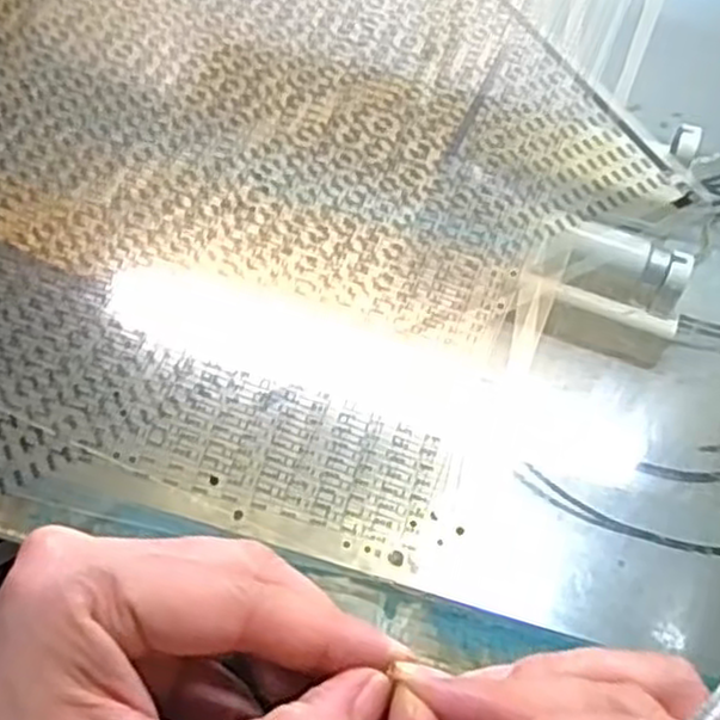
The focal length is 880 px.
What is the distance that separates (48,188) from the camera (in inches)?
13.60

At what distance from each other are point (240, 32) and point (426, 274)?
154 mm

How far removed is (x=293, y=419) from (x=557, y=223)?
0.453ft

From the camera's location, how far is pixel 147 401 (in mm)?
303

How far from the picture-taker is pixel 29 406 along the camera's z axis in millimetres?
300

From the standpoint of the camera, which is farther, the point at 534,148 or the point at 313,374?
the point at 534,148

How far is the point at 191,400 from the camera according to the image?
0.305 meters

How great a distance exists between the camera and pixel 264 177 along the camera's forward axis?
1.168 ft

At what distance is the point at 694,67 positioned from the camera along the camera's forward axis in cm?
67.7

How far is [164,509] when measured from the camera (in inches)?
11.32

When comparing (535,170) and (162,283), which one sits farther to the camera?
(535,170)

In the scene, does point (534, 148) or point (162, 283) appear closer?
point (162, 283)

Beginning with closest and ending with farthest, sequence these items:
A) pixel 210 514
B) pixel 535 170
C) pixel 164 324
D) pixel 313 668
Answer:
pixel 313 668
pixel 210 514
pixel 164 324
pixel 535 170

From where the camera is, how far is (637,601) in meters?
0.460

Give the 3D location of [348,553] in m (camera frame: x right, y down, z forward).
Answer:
(-0.004, 0.060, 0.285)

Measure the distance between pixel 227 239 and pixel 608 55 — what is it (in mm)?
206

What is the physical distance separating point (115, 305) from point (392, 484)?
11.9 centimetres

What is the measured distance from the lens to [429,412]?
0.309m

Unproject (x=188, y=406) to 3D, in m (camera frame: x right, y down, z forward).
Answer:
(-0.059, 0.015, 0.304)

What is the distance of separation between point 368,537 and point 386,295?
0.093 meters

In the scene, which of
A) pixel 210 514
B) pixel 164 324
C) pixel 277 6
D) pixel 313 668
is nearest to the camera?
pixel 313 668

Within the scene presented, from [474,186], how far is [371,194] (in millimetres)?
44

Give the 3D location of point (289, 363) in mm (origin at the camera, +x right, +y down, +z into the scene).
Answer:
(-25, 0, 314)
